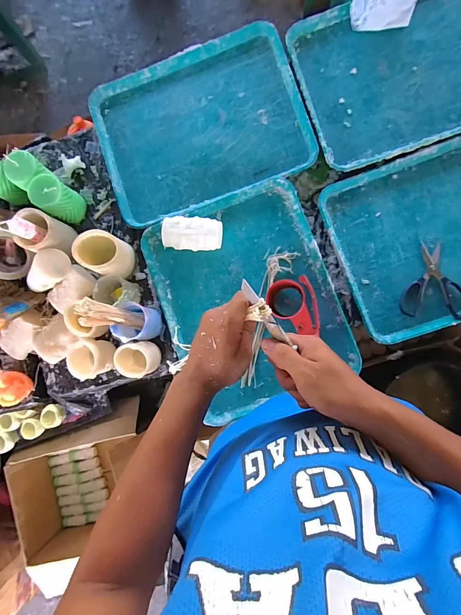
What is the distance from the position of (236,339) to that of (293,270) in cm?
34.5

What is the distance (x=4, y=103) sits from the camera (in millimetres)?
1599

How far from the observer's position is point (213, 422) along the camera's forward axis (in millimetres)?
670

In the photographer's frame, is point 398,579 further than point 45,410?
No

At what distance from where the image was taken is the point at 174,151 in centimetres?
73.4

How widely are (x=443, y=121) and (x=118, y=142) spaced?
27.01 inches

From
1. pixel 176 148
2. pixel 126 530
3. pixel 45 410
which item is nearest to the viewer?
pixel 126 530

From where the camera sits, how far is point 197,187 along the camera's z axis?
73.0 cm

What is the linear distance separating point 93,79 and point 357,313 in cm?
169.2

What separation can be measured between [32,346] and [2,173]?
365 mm

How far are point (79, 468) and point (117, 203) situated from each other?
3.711 feet

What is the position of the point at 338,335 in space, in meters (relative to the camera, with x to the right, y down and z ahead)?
(0.216, 0.056, 0.667)

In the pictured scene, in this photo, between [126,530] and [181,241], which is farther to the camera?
[181,241]

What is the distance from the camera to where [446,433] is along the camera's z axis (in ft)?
1.048

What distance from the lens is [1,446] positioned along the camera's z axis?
115.7cm

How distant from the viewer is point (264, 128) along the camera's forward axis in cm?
71.2

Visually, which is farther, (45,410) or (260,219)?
(45,410)

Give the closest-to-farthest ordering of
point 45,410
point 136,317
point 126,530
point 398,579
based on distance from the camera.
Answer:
point 398,579 < point 126,530 < point 136,317 < point 45,410

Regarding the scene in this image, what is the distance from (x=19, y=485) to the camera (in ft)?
3.919

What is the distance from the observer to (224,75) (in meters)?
0.736

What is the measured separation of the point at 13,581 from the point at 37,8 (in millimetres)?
2431

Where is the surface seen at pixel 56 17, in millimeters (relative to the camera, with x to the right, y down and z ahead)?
(-844, -1411, 1614)

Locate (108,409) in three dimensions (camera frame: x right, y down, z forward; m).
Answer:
(-0.448, 0.374, 1.220)
